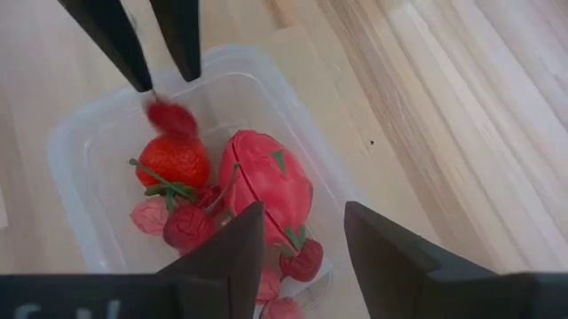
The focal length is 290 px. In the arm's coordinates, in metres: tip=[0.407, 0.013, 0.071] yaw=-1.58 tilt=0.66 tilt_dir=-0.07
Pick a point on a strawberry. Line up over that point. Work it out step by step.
Strawberry: at (300, 266)
Going straight down, the gripper lands at: (299, 220)
Error right in the picture ≈ 0.002 m
Error up in the picture ≈ -0.023 m
Picture right, in the arm's axes = (cos(yaw), sin(yaw)) = (cos(-1.58), sin(-1.58)) = (-0.009, -1.000)
Picture up, in the arm's axes = (-sin(yaw), cos(yaw)) = (1.000, -0.009)
Move = error right × picture right + error up × picture up = 0.002 × (-0.009, -1.000) + (-0.023) × (1.000, -0.009) = (-0.023, -0.002) m
Target = tip + move = (0.407, 0.013) + (-0.023, -0.002) = (0.384, 0.011) m
Length of the move = √((-0.023)² + (-0.002)²) = 0.023 m
Lined up before the move (within 0.02 m)? 0.023 ≥ 0.02, so no
